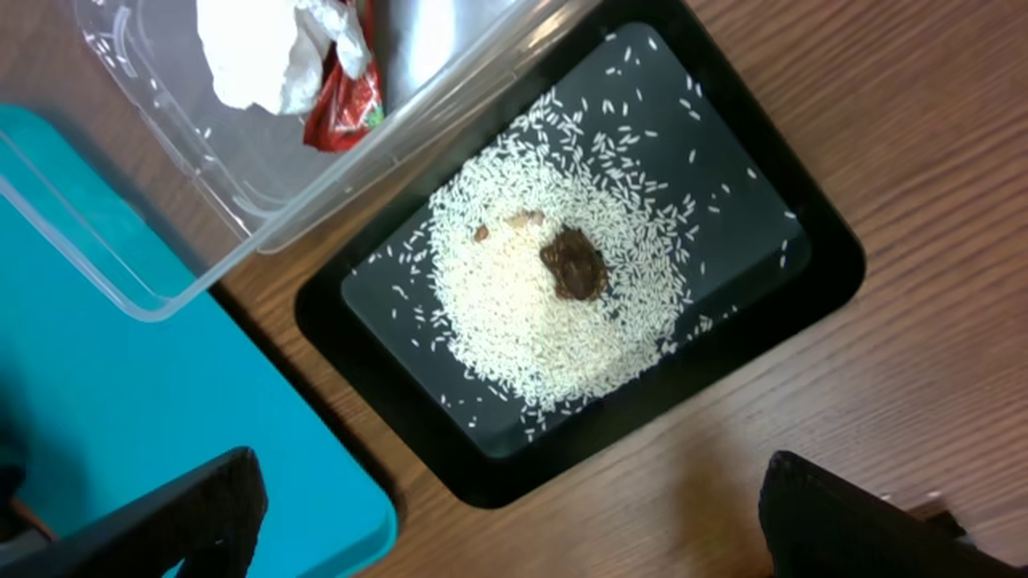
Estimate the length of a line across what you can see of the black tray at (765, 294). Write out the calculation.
Actual size ≈ 19.7 cm
Edge pixels: (462, 135), (695, 390)
Apparent size = sqrt((695 - 462)^2 + (390 - 135)^2) = 345 px
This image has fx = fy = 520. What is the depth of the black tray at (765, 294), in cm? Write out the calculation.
Depth = focal length * actual size / apparent size = 520 * 19.7 / 345 = 29.7 cm
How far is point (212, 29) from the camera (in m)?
0.259
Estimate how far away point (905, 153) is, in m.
0.266
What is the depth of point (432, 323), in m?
0.343
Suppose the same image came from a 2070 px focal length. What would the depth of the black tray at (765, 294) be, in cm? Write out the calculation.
Depth = focal length * actual size / apparent size = 2070 * 19.7 / 345 = 118.2 cm
